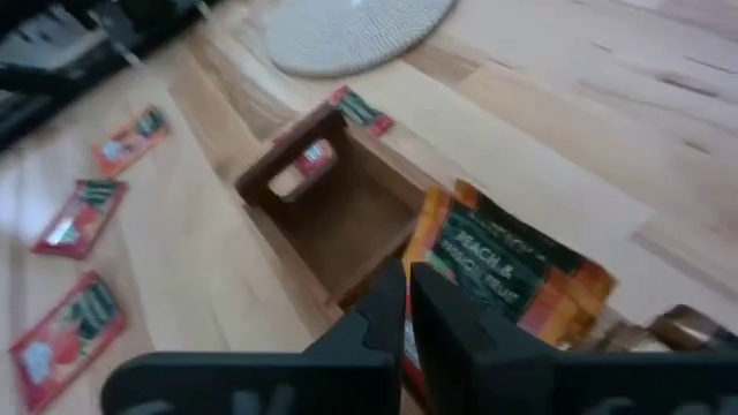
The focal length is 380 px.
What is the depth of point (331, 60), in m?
0.32
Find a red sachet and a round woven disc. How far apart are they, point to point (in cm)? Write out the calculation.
Red sachet: at (73, 231), depth ≈ 31.5 cm
Round woven disc: at (331, 38), depth ≈ 34.0 cm
Difference across the image ≈ 27.8 cm
Depth difference = 34.0 - 31.5 = 2.5 cm
Distance = sqrt(difference across the image^2 + depth difference^2) = sqrt(27.8^2 + 2.5^2) = 27.9 cm
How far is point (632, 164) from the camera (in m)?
0.20
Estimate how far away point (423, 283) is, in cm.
9.0
